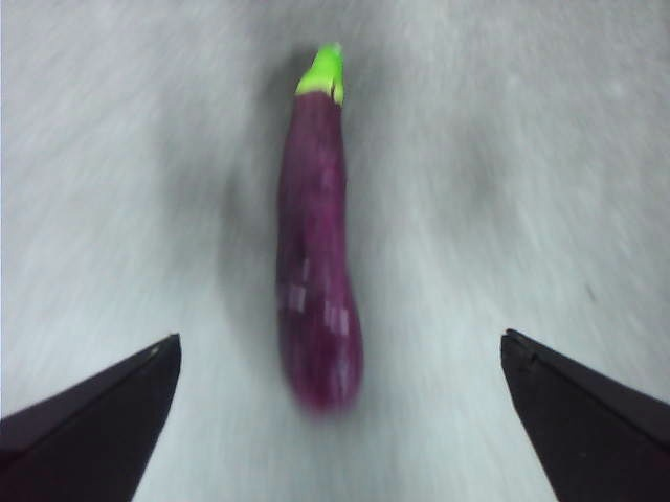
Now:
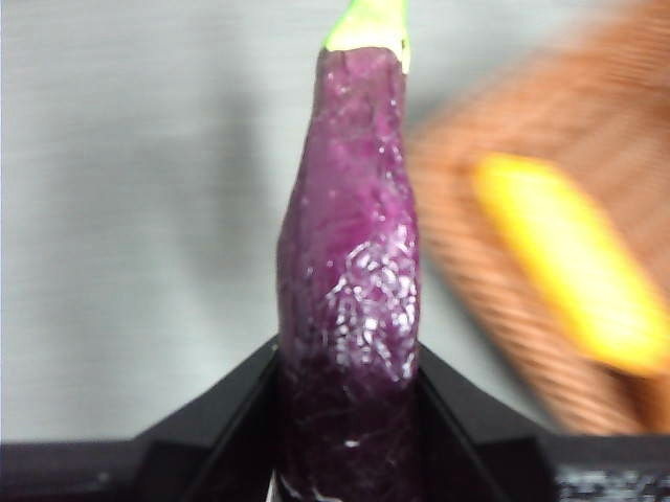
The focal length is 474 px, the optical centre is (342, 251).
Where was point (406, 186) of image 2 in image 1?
moved
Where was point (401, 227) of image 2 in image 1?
moved
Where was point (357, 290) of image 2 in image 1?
moved
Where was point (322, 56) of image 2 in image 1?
moved
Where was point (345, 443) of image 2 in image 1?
moved
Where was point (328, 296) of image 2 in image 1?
moved
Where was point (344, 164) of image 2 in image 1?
moved
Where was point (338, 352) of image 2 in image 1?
moved
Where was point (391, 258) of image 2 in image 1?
moved
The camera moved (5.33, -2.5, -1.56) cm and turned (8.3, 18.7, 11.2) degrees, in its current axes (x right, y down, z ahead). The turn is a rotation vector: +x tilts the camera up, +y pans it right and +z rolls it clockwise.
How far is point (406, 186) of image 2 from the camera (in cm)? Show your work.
Match in image 1: it moved, so can't triangulate
Depth ≈ 9.2 cm
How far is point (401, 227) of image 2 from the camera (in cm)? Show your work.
Match in image 1: it moved, so can't triangulate
Depth ≈ 8.6 cm
